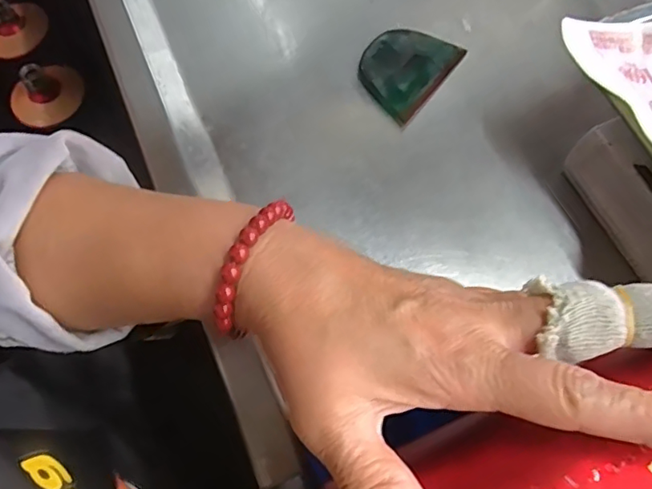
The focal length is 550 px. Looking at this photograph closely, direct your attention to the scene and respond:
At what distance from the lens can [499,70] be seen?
0.683 m

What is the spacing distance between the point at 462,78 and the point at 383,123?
0.116 metres

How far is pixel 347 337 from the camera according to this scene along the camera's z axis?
184 millimetres

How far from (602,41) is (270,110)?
1.536 feet

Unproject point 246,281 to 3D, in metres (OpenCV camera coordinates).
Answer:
(-0.030, 0.014, 0.206)

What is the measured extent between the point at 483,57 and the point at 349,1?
18.1cm

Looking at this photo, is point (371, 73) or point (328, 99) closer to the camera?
point (371, 73)

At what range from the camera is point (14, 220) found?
22.4 centimetres

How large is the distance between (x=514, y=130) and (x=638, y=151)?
1.310 feet

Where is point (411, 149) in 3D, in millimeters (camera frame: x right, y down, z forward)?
(118, -130, 750)

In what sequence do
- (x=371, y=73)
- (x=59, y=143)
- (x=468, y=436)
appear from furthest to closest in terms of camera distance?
(x=371, y=73) > (x=59, y=143) > (x=468, y=436)

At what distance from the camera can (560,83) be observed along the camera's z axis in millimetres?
676

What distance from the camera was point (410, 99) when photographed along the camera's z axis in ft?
1.306

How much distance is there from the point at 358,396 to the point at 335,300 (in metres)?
0.034

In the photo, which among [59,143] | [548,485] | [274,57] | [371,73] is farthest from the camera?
[274,57]

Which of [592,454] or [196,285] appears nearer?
[592,454]

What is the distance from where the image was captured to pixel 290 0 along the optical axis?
2.020 ft

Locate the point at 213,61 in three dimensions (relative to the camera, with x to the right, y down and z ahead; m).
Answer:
(-0.135, -0.220, 0.655)

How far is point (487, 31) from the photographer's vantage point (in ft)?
2.135

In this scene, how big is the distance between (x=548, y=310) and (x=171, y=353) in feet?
1.225

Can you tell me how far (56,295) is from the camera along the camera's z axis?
24.0 cm

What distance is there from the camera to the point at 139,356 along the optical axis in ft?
1.580

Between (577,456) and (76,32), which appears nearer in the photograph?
(577,456)
